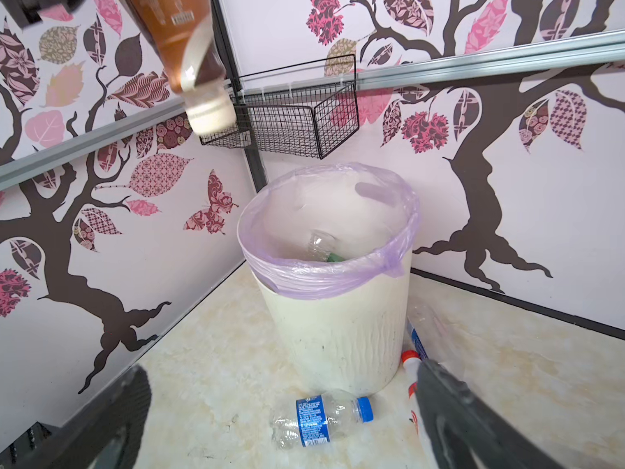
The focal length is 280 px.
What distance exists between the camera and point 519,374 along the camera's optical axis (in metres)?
0.50

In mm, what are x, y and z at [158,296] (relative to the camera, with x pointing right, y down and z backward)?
(-408, 152, -693)

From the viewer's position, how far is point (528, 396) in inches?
18.52

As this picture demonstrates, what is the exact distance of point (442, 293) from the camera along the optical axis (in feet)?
2.09

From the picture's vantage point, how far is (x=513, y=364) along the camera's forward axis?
50.7 cm

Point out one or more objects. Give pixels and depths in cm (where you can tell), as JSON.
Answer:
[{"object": "black wire mesh basket", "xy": [296, 117]}, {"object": "red-capped bottle", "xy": [409, 356], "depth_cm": 50.8}, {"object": "green bottle", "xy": [318, 245], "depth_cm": 58.0}, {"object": "clear blue-labelled bottle", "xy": [321, 419]}, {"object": "cream bin", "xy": [334, 326], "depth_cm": 37.0}]

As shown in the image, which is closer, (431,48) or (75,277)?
(431,48)

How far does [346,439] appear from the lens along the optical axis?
0.45 m

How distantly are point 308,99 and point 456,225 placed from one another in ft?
1.35

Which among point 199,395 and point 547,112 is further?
point 199,395

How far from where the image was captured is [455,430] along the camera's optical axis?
0.277 ft

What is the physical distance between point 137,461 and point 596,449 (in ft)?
2.19

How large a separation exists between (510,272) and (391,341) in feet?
1.11

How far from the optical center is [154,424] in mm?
498

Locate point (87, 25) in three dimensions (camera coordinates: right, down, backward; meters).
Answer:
(-0.422, -0.368, -0.452)

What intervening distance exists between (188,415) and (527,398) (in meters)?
0.56

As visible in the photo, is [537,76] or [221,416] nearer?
[537,76]

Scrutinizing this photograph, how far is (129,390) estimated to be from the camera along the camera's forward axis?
0.08 m
